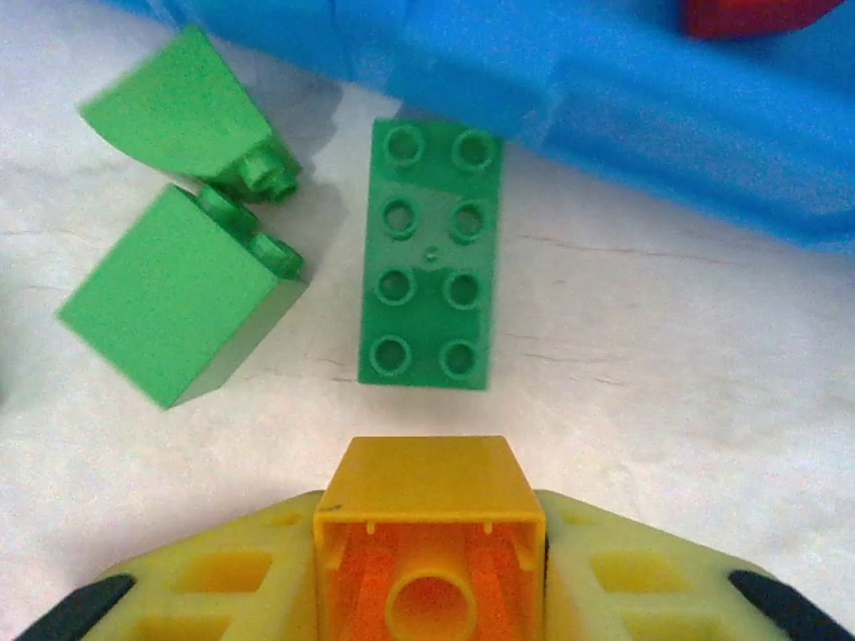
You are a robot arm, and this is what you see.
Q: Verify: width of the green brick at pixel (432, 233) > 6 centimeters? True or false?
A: false
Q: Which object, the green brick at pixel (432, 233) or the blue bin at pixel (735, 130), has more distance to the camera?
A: The green brick, by depth.
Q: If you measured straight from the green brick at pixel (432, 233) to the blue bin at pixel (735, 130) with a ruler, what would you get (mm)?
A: 64 millimeters
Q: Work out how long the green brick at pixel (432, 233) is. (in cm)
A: That's around 6.2 centimeters.
